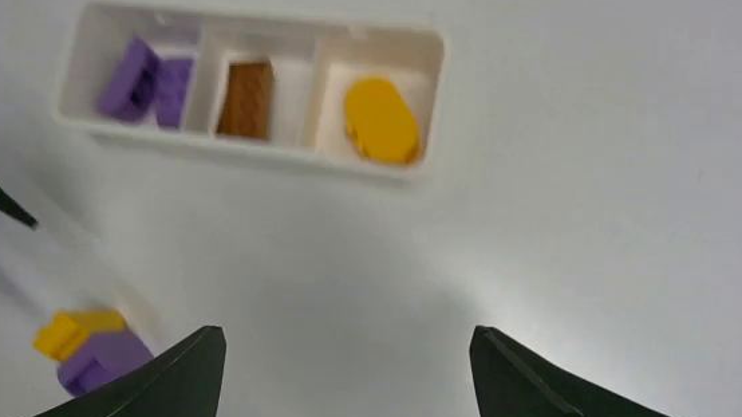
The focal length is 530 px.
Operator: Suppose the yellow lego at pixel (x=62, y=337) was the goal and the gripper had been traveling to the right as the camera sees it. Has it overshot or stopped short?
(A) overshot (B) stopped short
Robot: A
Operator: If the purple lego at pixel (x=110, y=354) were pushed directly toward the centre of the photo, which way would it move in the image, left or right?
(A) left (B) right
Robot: B
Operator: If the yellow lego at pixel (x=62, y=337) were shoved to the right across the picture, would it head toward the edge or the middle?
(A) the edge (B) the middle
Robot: B
